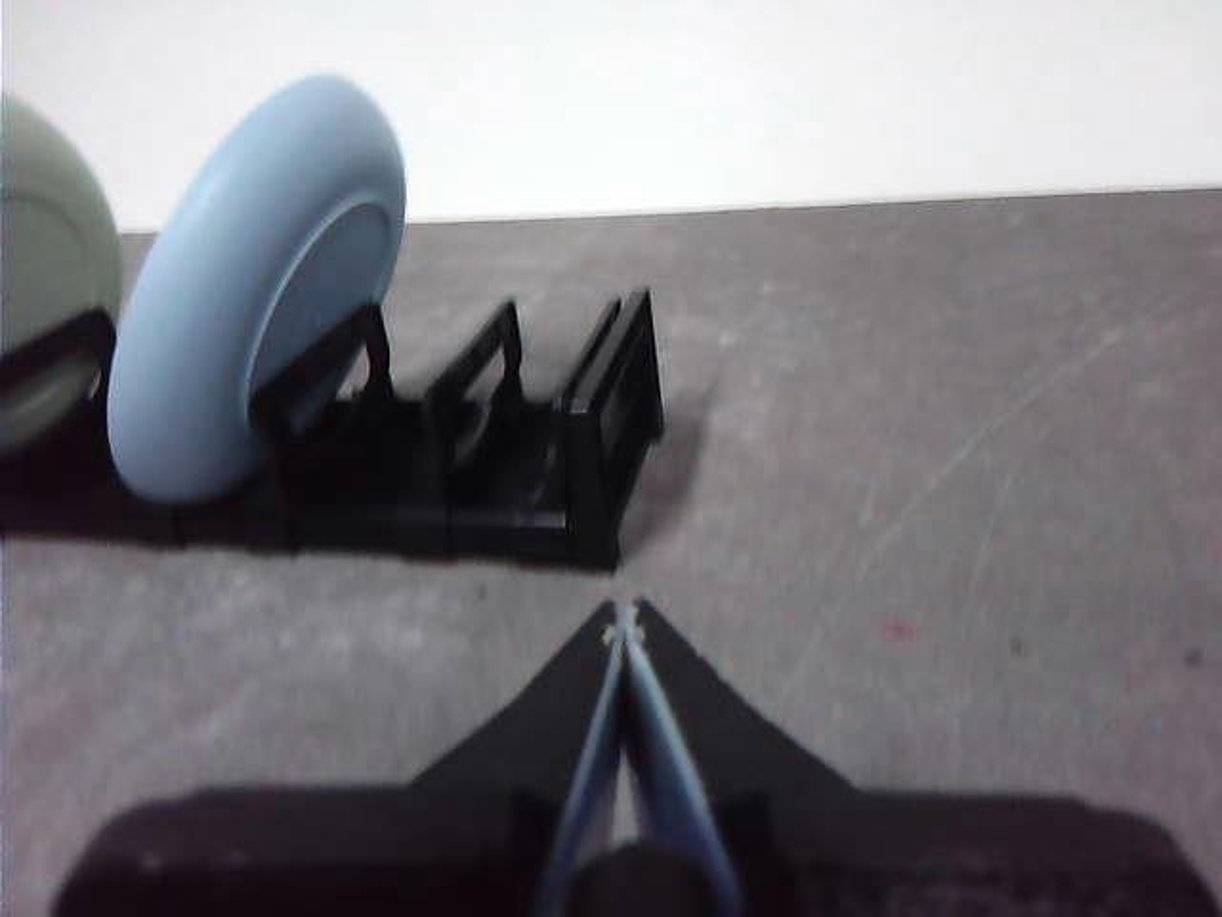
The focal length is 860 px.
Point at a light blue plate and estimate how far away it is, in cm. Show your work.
Pixel: (281, 237)
Endpoints: (118, 471), (380, 112)
Apparent size = √((380 − 118)² + (471 − 112)²) = 444 px
Actual size ≈ 17.6 cm
Depth = focal length × actual size / apparent size = 860 × 17.6 / 444 = 34.1 cm
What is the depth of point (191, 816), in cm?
5.5
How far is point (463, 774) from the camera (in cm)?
8.1
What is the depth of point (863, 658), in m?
0.295
